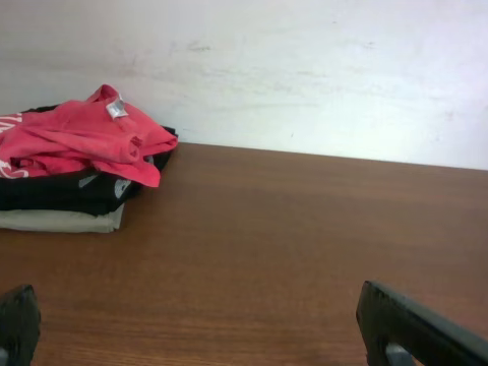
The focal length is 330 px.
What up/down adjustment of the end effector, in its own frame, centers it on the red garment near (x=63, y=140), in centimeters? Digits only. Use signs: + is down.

5.6

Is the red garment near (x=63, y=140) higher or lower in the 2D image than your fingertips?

higher

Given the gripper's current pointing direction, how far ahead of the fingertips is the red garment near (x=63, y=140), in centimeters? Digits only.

31.1

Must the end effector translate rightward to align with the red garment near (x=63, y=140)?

nope

